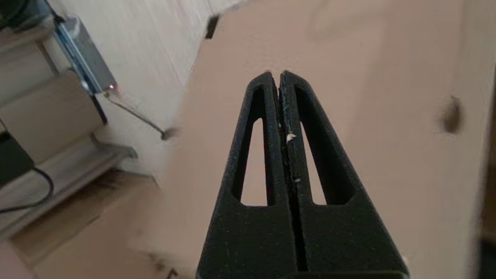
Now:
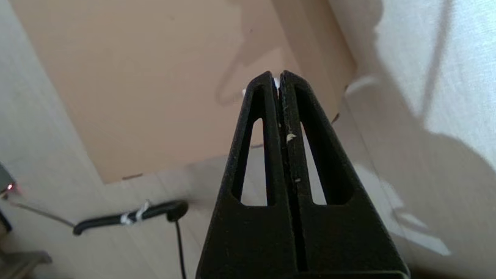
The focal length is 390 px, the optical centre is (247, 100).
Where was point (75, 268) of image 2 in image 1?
[156, 167]
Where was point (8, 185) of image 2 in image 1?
[110, 85]
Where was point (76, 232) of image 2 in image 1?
[163, 137]
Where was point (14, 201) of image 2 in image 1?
[113, 100]
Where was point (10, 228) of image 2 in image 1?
[106, 121]
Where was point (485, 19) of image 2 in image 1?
out of view
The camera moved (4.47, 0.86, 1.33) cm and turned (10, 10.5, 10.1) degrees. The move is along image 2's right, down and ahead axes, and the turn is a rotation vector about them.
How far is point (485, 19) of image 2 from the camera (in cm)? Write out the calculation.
Same point in image 1: out of view, so can't triangulate
Estimated depth ≈ 38.9 cm
